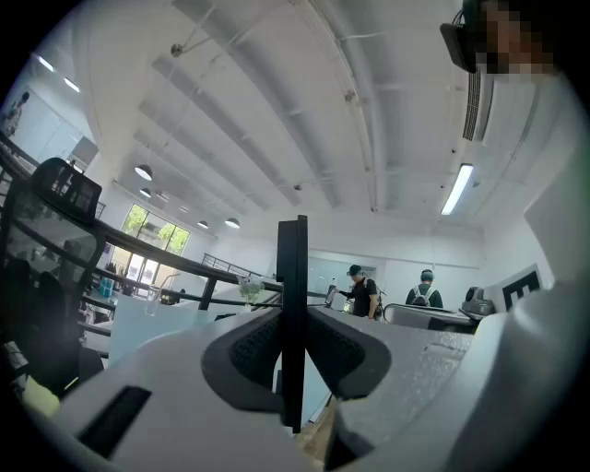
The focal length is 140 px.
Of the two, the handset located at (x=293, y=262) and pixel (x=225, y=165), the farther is pixel (x=225, y=165).
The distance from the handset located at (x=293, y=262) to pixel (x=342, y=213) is 4.23 m.
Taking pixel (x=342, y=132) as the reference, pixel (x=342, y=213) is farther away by 1.97 m.
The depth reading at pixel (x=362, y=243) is 3.40 m.
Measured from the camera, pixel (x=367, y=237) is 3.40 m away.
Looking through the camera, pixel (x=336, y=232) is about 3.90 m away.
